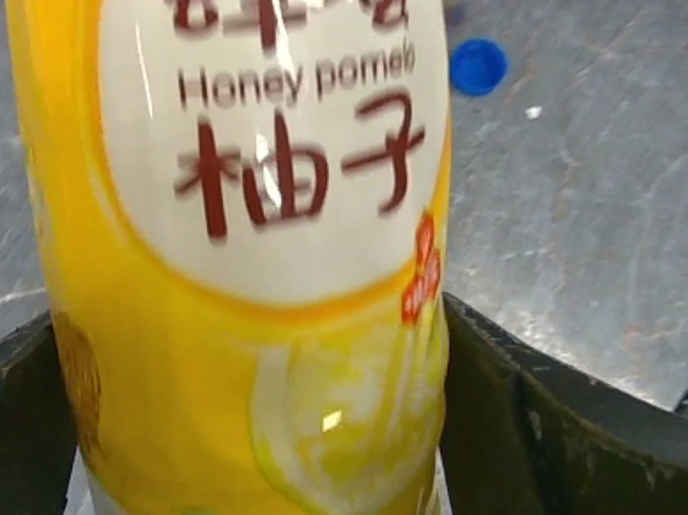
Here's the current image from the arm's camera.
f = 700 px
The left/right displacement of the blue cap relative to the tool tip is 4.8 inches right.
Counting only the direction the gripper points, the blue cap is ahead of the jaw tips by 9.4 inches.
The yellow-orange juice bottle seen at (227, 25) sits 3.1 inches from the gripper's fingertips.
